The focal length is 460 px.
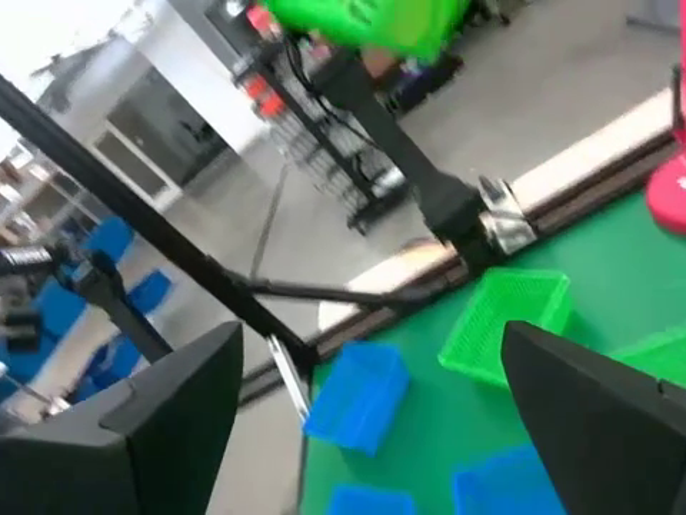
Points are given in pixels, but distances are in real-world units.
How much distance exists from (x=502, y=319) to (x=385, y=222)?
223.7 cm

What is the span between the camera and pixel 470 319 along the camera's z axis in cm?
61.0

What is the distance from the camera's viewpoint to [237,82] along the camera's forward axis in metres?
2.565

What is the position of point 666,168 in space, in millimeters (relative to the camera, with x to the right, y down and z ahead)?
(405, -112, 590)

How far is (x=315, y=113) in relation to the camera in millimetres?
2663

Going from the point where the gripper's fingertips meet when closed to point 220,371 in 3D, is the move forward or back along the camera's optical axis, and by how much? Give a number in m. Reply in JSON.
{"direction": "back", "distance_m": 0.021}

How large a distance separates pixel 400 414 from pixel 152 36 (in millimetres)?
5180

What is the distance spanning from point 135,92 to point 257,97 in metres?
3.048

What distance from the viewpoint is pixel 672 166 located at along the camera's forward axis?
58.7 cm

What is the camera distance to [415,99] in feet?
12.814

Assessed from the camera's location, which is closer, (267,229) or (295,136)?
(295,136)

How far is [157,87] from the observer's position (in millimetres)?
5023

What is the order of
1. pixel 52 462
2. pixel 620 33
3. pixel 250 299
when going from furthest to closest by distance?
pixel 620 33
pixel 250 299
pixel 52 462

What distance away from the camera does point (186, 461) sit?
7.4 cm

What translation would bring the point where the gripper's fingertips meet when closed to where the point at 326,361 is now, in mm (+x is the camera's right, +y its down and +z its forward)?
(-37, 169, 729)

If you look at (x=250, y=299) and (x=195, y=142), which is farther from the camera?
(x=195, y=142)

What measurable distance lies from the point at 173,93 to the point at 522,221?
204.18 inches

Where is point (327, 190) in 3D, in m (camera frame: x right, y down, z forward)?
(-0.097, -0.419, 2.928)

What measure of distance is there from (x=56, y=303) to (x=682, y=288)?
11.351 ft

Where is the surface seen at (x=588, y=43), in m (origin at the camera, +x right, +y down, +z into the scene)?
(1.446, -1.263, 2.772)

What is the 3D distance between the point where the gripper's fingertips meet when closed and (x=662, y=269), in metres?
0.568

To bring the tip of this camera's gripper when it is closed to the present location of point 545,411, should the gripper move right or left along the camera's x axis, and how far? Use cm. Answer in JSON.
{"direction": "right", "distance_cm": 3.2}

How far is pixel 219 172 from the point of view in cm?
575.5

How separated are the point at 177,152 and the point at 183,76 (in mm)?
840

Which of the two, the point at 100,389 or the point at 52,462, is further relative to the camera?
the point at 100,389

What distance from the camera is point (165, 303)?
4307 millimetres

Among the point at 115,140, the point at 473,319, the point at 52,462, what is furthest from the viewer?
the point at 115,140
